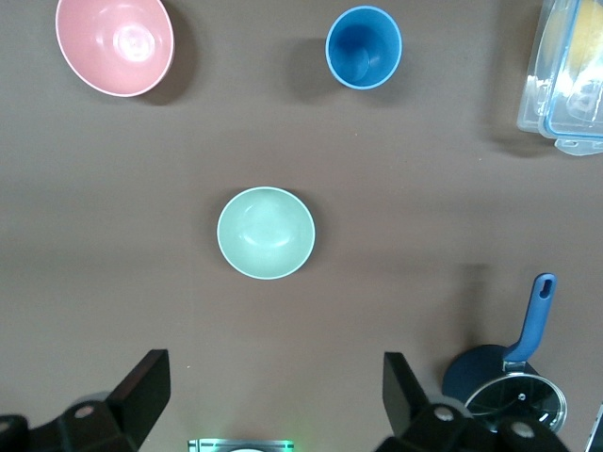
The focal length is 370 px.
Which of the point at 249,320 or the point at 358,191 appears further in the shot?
the point at 249,320

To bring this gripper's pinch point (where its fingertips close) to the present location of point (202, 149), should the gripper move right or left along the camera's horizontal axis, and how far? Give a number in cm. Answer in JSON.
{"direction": "left", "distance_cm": 13.5}

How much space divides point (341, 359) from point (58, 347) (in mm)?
481

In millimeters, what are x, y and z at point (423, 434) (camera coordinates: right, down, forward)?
(32, 55, 95)

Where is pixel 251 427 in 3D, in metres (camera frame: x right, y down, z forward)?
(-0.098, 0.373, 0.673)

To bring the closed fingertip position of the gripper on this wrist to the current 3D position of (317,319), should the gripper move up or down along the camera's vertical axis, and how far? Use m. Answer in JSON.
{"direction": "down", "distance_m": 0.095}

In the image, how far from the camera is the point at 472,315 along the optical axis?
61.5cm

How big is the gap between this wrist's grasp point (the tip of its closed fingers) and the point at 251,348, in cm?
48.9

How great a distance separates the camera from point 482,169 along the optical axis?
1.778 ft

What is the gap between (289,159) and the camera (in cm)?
53.1

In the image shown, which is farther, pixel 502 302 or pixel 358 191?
pixel 502 302

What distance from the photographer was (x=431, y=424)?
100 millimetres

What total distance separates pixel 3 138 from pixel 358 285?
22.15 inches

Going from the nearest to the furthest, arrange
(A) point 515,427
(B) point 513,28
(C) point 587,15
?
(A) point 515,427 < (C) point 587,15 < (B) point 513,28

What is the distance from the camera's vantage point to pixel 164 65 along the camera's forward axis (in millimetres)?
451

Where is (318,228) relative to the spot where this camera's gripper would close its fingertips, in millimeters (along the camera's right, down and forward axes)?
(34, -58, 399)

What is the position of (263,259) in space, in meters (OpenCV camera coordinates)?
(-0.061, 0.048, 0.548)

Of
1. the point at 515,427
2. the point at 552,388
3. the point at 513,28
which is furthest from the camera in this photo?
the point at 552,388

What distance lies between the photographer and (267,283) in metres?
0.589

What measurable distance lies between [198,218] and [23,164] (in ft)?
0.845

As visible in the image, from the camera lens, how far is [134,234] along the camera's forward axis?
556 millimetres

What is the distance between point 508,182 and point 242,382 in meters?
0.549

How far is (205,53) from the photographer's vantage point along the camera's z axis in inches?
19.02

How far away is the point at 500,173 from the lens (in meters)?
0.544

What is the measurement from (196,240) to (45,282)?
25.4 cm

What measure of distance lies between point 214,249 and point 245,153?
0.157 meters
